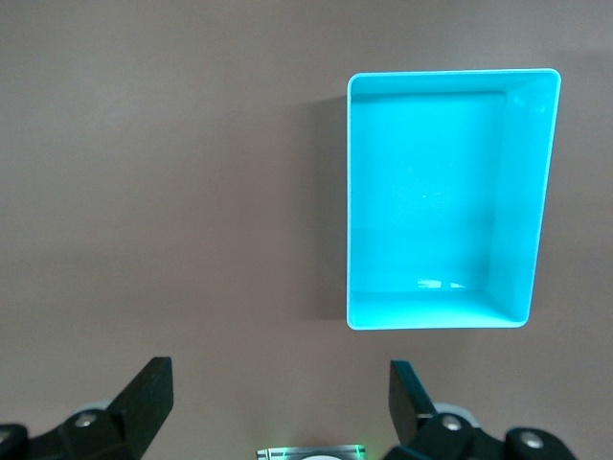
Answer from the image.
Let me check the distance from the spot at pixel (259, 204) to the bin at (522, 191). (in cm) Reply in plain English.
The vector from the spot at pixel (259, 204) to the bin at (522, 191) has a length of 36.8 centimetres.
Could you estimate how far the spot at pixel (575, 346) is from the camera, in cm? Reply in plain English.
From the lens, the spot at pixel (575, 346) is about 61.2 centimetres away.
Quick one: depth of the bin at (522, 191), in cm? Reply in plain English.
From where the picture was taken, the bin at (522, 191) is about 49.1 centimetres away.
How far is the spot at pixel (517, 188) from where the picture was taken, in cm? Reply in plain English.
Judging by eye, the spot at pixel (517, 188) is 50.0 centimetres from the camera.
distance camera the spot at pixel (555, 359)
(in cm) Reply in plain English.
The z-distance from the camera to the spot at pixel (555, 359) is 61.9 centimetres.
